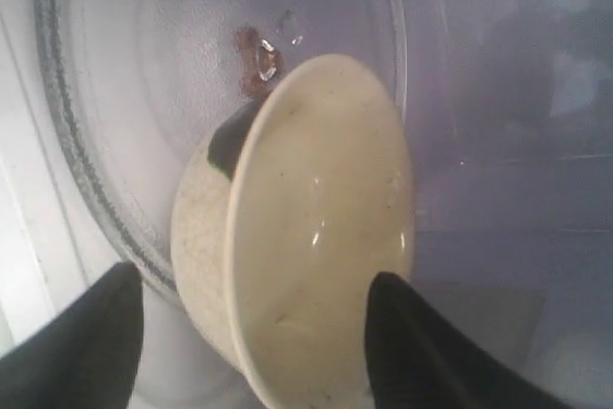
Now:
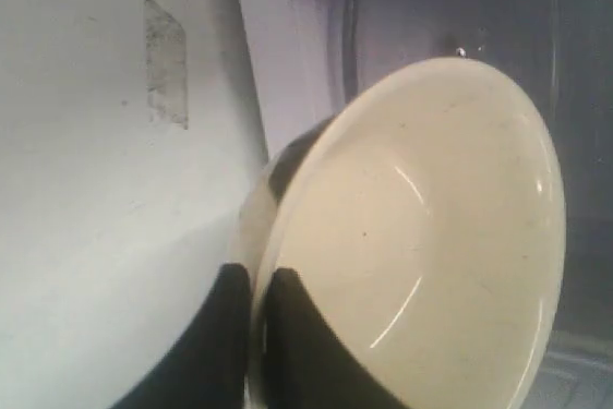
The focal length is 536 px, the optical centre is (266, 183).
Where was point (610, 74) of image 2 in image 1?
[464, 73]
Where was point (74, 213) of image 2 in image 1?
out of view
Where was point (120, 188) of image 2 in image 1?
out of view
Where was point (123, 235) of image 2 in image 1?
out of view
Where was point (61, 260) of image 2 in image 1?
out of view
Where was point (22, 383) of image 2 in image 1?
out of view
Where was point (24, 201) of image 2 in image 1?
out of view
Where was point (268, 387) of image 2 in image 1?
on the gripper
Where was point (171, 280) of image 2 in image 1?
out of view
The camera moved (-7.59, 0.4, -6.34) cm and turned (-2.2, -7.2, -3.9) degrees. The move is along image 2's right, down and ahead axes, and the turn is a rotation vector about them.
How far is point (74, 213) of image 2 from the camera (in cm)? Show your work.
In image 1: out of view, so can't triangulate
Depth ≈ 20.1 cm
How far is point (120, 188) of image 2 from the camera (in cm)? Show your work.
In image 1: out of view, so can't triangulate
Depth ≈ 21.4 cm
